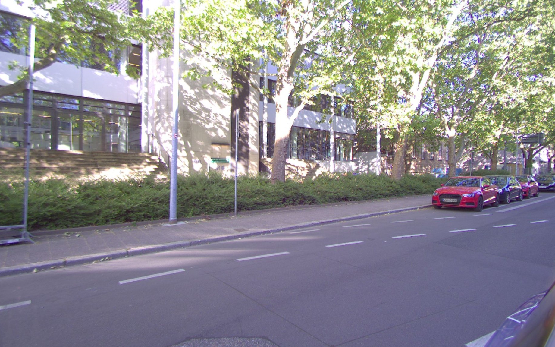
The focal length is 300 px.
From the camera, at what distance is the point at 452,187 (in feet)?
41.2

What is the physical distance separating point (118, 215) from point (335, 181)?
8.94m

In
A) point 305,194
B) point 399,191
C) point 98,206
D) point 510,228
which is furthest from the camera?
point 399,191

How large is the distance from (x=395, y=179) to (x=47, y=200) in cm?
1539

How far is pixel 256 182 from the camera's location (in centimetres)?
1114

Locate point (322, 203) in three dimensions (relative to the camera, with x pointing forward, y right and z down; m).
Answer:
(12.04, 1.82, 1.17)

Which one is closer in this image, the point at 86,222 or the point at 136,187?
the point at 86,222

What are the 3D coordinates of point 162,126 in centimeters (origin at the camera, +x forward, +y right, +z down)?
(1649, -636, -248)

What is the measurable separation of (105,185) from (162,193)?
1.49 metres

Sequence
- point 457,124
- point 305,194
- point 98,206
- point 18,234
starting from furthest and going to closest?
point 457,124, point 305,194, point 98,206, point 18,234

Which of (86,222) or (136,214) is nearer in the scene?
(86,222)

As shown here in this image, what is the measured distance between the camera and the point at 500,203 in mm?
14890

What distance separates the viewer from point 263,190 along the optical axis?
1070 centimetres

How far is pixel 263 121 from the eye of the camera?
21.3 metres

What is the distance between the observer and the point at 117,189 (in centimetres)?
815

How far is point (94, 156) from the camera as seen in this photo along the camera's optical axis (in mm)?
14003

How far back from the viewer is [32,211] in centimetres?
635

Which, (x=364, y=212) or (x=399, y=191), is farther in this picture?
(x=399, y=191)

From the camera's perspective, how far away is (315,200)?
1199 centimetres

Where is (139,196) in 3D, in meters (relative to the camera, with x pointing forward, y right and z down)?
(8.17, -3.77, 0.59)

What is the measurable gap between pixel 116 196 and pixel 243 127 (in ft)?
38.9

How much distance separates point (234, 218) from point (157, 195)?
7.43ft

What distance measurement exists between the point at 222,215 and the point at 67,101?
16.8m
